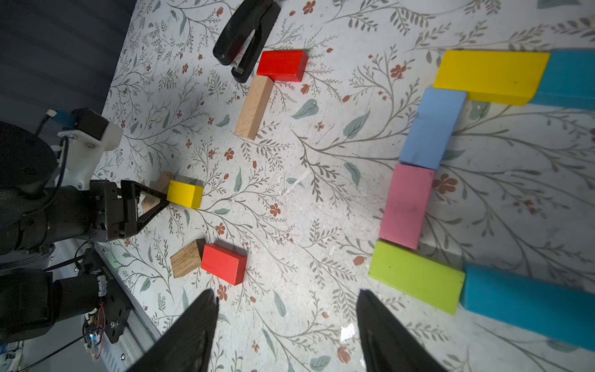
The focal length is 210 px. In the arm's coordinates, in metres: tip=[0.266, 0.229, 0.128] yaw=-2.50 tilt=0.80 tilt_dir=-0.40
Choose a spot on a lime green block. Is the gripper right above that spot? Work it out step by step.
Lime green block: pixel (418, 275)
Spot straight below the gripper: (347, 263)
Error right in the image: about 0.057 m
Error up in the image: about -0.002 m
Image right, in the arm's axes = (cos(yaw), sin(yaw)) = (cos(-2.50), sin(-2.50)) = (-0.801, -0.598)
Image up, in the arm's axes = (-sin(yaw), cos(yaw)) = (0.598, -0.801)
Move = error right * image right + error up * image up = 0.057 * (-0.801, -0.598) + (-0.002) * (0.598, -0.801) = (-0.047, -0.032) m
Goal = tip + move = (0.266, 0.229) + (-0.047, -0.032) = (0.219, 0.197) m
Distance to move = sqrt((-0.047)^2 + (-0.032)^2) = 0.057 m
Lined up (within 0.02 m)? 0.057 >= 0.02, so no
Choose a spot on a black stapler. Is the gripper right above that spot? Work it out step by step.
Black stapler: pixel (255, 16)
Spot straight below the gripper: (347, 263)
Error right in the image: about -0.090 m
Error up in the image: about 0.271 m
Image right, in the arm's axes = (cos(yaw), sin(yaw)) = (cos(-2.50), sin(-2.50)) = (-0.801, -0.598)
Image up, in the arm's axes = (-sin(yaw), cos(yaw)) = (0.598, -0.801)
Move = error right * image right + error up * image up = -0.090 * (-0.801, -0.598) + 0.271 * (0.598, -0.801) = (0.234, -0.163) m
Goal = tip + move = (0.266, 0.229) + (0.234, -0.163) = (0.500, 0.066) m
Distance to move = sqrt(0.234^2 + (-0.163)^2) = 0.285 m
Lined up (within 0.02 m)? 0.285 >= 0.02, so no
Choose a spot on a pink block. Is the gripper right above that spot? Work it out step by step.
Pink block: pixel (410, 190)
Spot straight below the gripper: (347, 263)
Error right in the image: about 0.057 m
Error up in the image: about 0.058 m
Image right, in the arm's axes = (cos(yaw), sin(yaw)) = (cos(-2.50), sin(-2.50)) = (-0.801, -0.598)
Image up, in the arm's axes = (-sin(yaw), cos(yaw)) = (0.598, -0.801)
Move = error right * image right + error up * image up = 0.057 * (-0.801, -0.598) + 0.058 * (0.598, -0.801) = (-0.011, -0.081) m
Goal = tip + move = (0.266, 0.229) + (-0.011, -0.081) = (0.255, 0.148) m
Distance to move = sqrt((-0.011)^2 + (-0.081)^2) = 0.082 m
Lined up (within 0.02 m)? 0.082 >= 0.02, so no
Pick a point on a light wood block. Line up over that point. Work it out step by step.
Light wood block: pixel (261, 87)
Spot straight below the gripper: (347, 263)
Error right in the image: about -0.091 m
Error up in the image: about 0.190 m
Image right, in the arm's axes = (cos(yaw), sin(yaw)) = (cos(-2.50), sin(-2.50)) = (-0.801, -0.598)
Image up, in the arm's axes = (-sin(yaw), cos(yaw)) = (0.598, -0.801)
Move = error right * image right + error up * image up = -0.091 * (-0.801, -0.598) + 0.190 * (0.598, -0.801) = (0.187, -0.098) m
Goal = tip + move = (0.266, 0.229) + (0.187, -0.098) = (0.453, 0.131) m
Distance to move = sqrt(0.187^2 + (-0.098)^2) = 0.211 m
Lined up before moving (within 0.02 m)? 0.211 >= 0.02, so no
